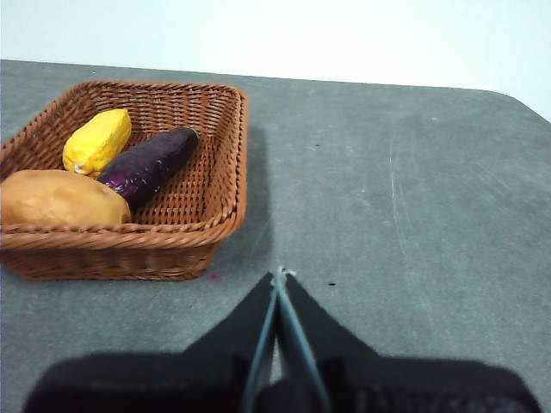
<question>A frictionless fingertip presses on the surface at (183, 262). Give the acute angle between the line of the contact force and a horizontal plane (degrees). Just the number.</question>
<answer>20</answer>
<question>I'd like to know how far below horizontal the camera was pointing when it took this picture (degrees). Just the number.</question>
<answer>35</answer>
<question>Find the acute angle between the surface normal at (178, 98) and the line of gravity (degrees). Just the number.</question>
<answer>76</answer>
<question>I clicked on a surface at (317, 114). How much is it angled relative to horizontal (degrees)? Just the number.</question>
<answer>0</answer>
